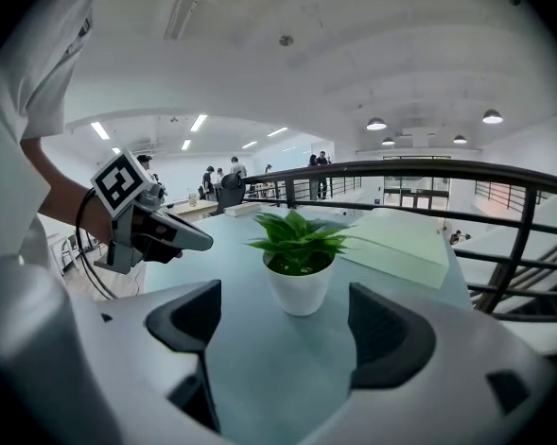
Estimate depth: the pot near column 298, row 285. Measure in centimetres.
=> 16.7 centimetres.
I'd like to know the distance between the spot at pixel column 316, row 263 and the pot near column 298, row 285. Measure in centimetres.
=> 4.4 centimetres.
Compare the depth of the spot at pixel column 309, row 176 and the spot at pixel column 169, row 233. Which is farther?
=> The spot at pixel column 309, row 176.
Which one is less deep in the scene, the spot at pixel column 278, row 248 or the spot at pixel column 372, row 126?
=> The spot at pixel column 278, row 248.
